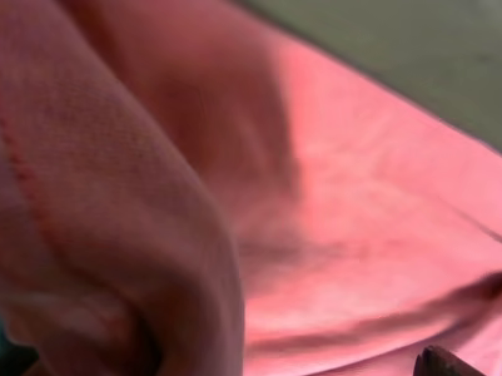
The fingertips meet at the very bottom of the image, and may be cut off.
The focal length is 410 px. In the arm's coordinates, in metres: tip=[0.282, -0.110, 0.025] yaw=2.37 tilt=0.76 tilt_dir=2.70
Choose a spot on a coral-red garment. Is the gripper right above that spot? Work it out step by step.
Coral-red garment: pixel (69, 104)
Where the gripper would land: (243, 344)
Error right in the picture ~ -0.033 m
Error up in the picture ~ 0.058 m
Picture right, in the arm's axes = (cos(yaw), sin(yaw)) = (cos(2.37), sin(2.37)) = (-0.717, 0.697)
Picture up, in the arm's axes = (-sin(yaw), cos(yaw)) = (-0.697, -0.717)
Move = error right * picture right + error up * picture up = -0.033 * (-0.717, 0.697) + 0.058 * (-0.697, -0.717) = (-0.017, -0.065) m
Goal = tip + move = (0.282, -0.110) + (-0.017, -0.065) = (0.265, -0.175) m
Distance to move = sqrt((-0.017)**2 + (-0.065)**2) = 0.067 m
Lined up (within 0.02 m)? 0.067 >= 0.02, so no
